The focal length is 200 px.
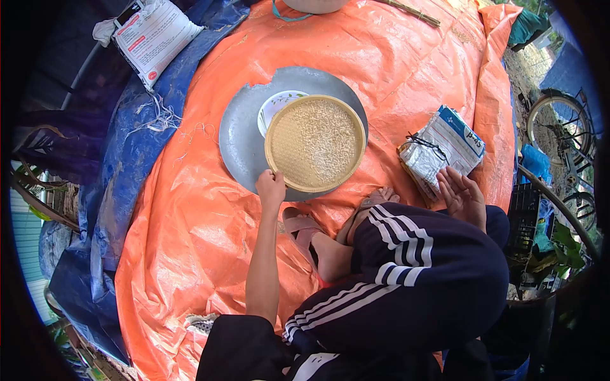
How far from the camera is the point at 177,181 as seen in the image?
1.953 feet

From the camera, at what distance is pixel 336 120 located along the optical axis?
511 mm

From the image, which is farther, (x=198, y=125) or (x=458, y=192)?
(x=198, y=125)

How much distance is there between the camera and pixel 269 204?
436 mm

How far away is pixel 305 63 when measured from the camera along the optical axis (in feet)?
2.135

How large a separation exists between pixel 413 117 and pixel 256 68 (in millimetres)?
630

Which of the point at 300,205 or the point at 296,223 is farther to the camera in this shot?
the point at 300,205

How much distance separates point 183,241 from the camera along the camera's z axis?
58.5 centimetres

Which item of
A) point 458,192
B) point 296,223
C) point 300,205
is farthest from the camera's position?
point 300,205

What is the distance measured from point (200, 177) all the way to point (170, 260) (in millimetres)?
348

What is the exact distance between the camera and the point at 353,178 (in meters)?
0.621

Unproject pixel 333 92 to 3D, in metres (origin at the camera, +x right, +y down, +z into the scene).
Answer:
(0.077, -0.332, 0.649)

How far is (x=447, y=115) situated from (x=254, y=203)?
68.7 cm

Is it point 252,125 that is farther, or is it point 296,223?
point 252,125

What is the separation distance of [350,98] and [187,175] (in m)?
0.640

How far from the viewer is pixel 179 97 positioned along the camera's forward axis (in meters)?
0.639

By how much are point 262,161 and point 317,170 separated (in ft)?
0.695

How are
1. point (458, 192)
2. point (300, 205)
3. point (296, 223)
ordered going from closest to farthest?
1. point (458, 192)
2. point (296, 223)
3. point (300, 205)

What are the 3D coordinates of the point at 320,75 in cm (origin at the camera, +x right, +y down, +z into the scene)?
(3.2, -39.7, 63.4)

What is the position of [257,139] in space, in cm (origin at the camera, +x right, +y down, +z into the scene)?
(-18.8, -15.4, 64.4)

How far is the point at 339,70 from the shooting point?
662mm

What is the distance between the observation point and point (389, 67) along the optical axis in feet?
2.152

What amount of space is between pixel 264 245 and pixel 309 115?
362mm
